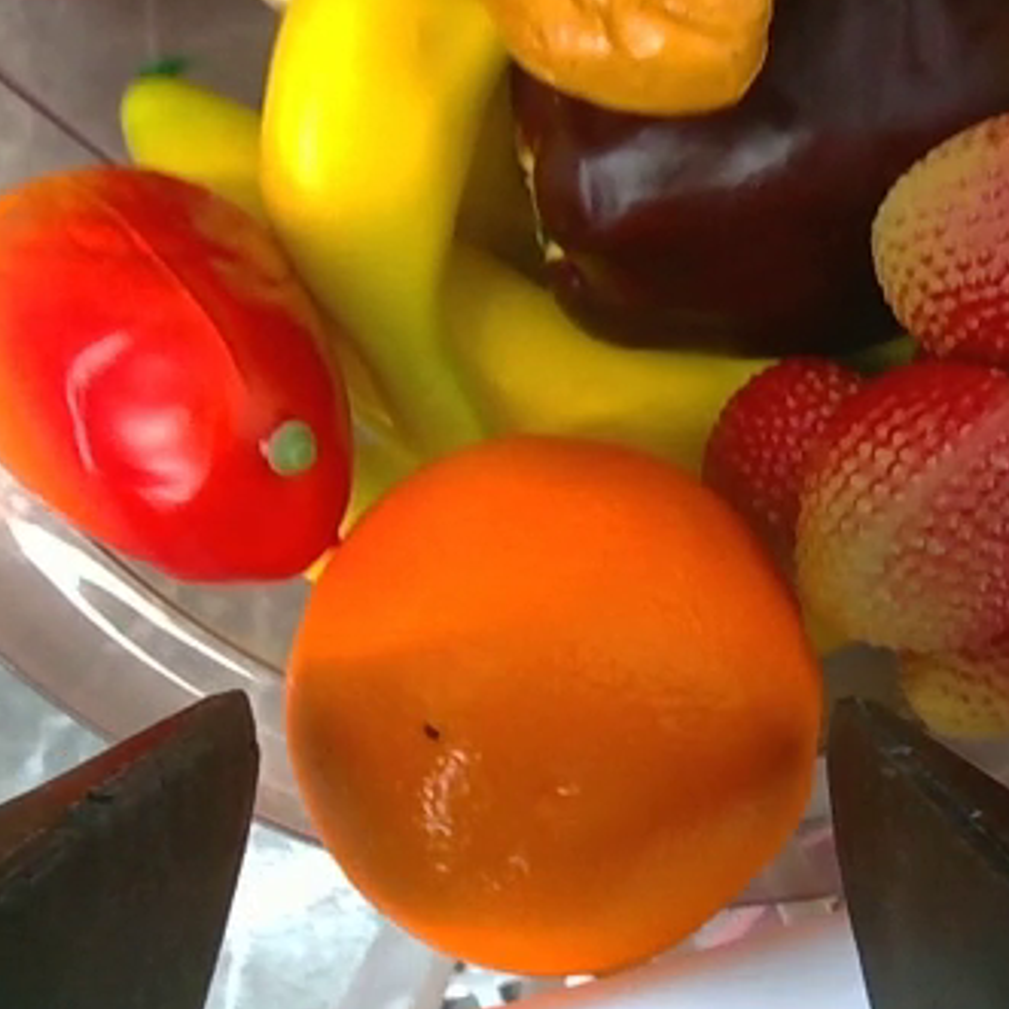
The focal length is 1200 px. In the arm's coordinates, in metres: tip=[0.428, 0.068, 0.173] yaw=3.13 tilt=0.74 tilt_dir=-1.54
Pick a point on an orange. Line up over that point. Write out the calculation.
Orange: at (550, 684)
Spot straight below the gripper: (535, 727)
Offset right in the picture ≈ 0.002 m
Offset up in the picture ≈ 0.007 m
Picture right, in the arm's axes = (cos(yaw), sin(yaw)) = (cos(3.13), sin(3.13)) = (-1.000, 0.012)
Picture up, in the arm's axes = (-sin(yaw), cos(yaw)) = (-0.012, -1.000)
Move = offset right × picture right + offset up × picture up = 0.002 × (-1.000, 0.012) + 0.007 × (-0.012, -1.000) = (-0.002, -0.007) m
Goal = tip + move = (0.428, 0.068) + (-0.002, -0.007) = (0.426, 0.061) m
Length of the move = √((-0.002)² + (-0.007)²) = 0.007 m
Lined up before the move (within 0.02 m)? 0.007 < 0.02, so yes
